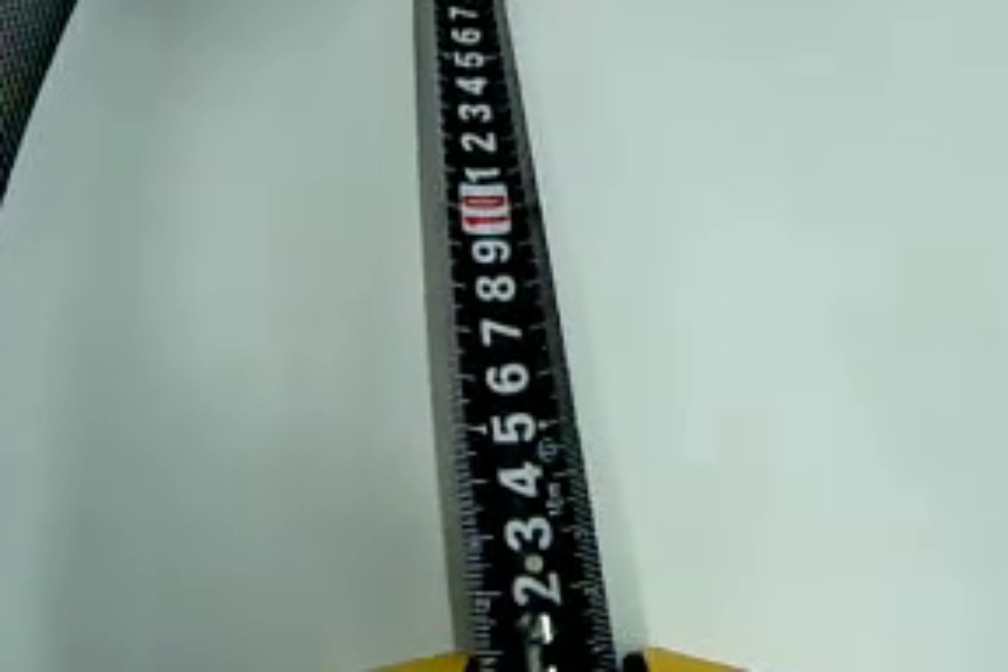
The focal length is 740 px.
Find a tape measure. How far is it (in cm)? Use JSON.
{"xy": [526, 551], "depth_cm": 11.8}
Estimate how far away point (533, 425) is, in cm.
13.6
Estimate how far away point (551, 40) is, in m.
0.195
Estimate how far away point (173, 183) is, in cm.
17.6
